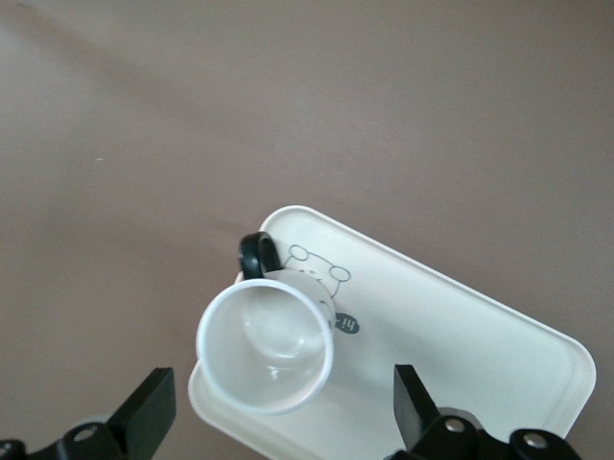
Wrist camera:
<question>Please find the distance between the cream tray located at (460, 331) and the gripper's fingertips. Measure in centimeters. Digits only.</question>
<answer>21.3</answer>
<question>does the gripper's pointing line pass within 5 centimetres of the cup located at (267, 346)
Write 1 for yes and 0 for no.</question>
<answer>0</answer>
<question>9 centimetres forward along the gripper axis — would that still leave it short of the cup located at (267, 346)? Write 1 for yes and 0 for no.</question>
<answer>1</answer>
